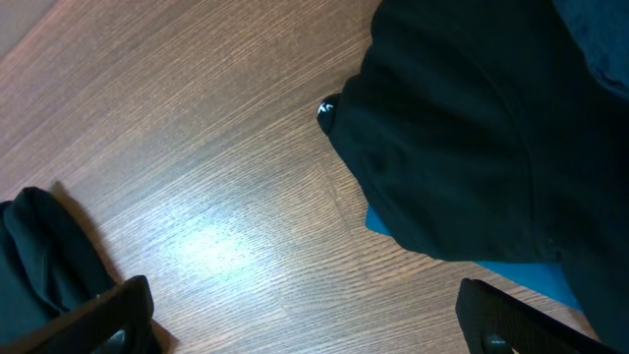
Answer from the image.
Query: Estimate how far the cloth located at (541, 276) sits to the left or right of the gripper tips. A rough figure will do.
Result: right: 5 in
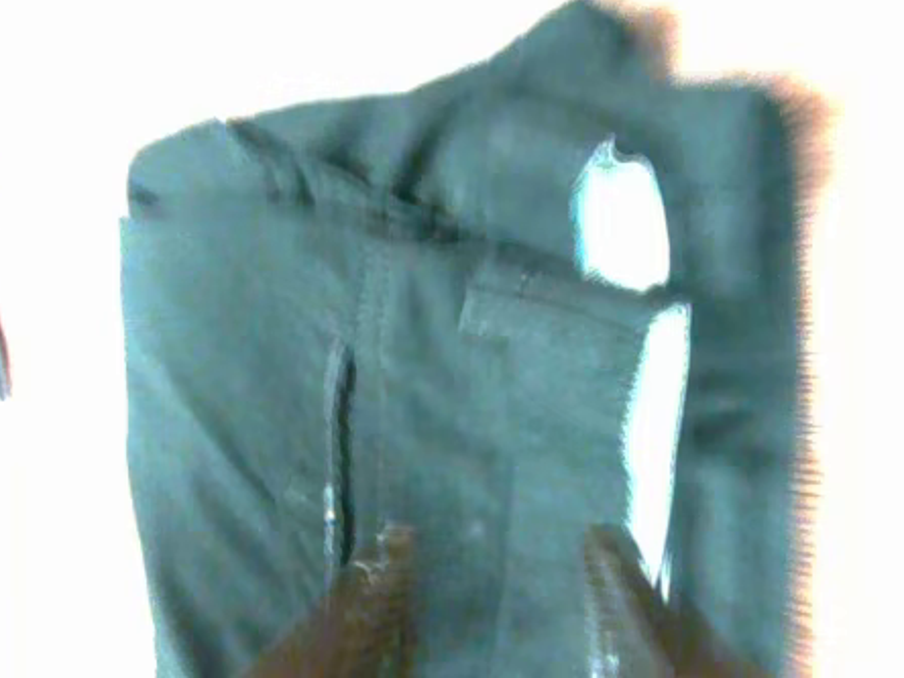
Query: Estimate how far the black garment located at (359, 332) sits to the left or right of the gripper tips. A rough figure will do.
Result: left: 2 in
